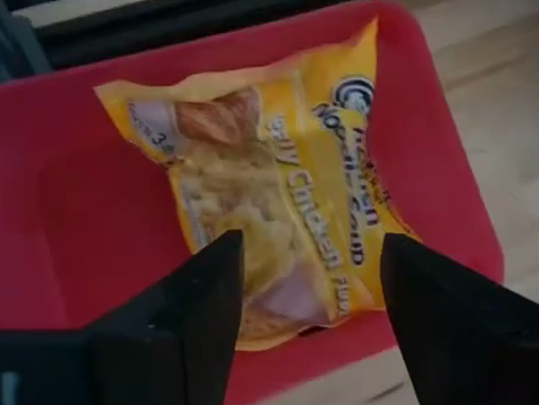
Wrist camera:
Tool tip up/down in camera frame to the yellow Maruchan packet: up
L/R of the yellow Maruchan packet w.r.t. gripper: left
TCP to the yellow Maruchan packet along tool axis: 0.052 meters
